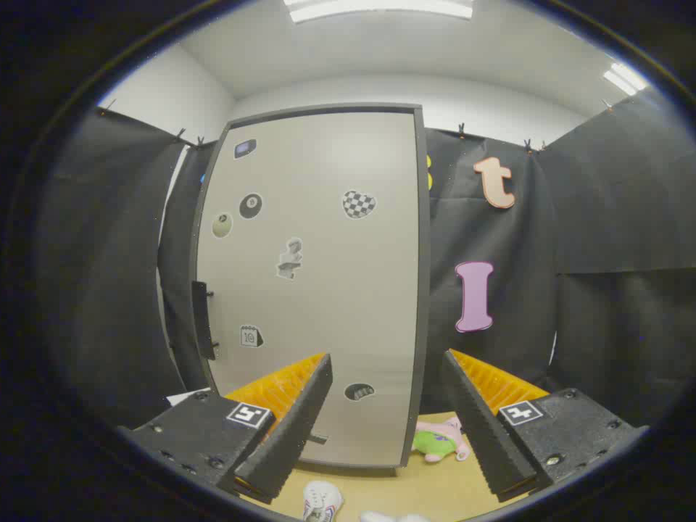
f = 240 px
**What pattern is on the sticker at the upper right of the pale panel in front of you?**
It has a black and white checkered pattern.

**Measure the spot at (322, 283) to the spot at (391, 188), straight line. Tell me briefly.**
Straight line: 211mm.

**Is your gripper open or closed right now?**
Your gripper is open, with a wide gap between its two fingers.

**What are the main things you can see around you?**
A pale panel with stickers, black curtains, letter cutouts, a white shoe, a pink and green soft toy, ceiling lights

